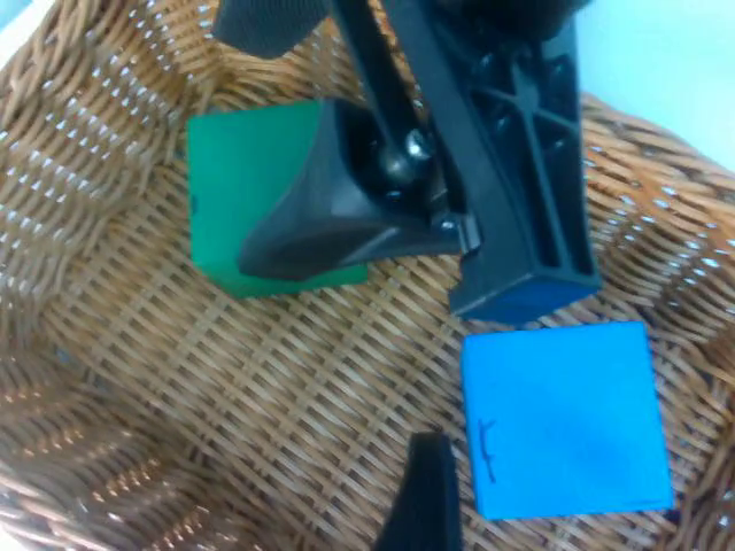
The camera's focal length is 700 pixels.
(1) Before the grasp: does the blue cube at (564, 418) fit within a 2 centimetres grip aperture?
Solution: No.
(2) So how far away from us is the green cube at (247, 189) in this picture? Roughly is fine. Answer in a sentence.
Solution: I'd say 22 centimetres.
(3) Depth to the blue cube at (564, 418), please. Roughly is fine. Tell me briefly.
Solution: 19 centimetres from the camera.
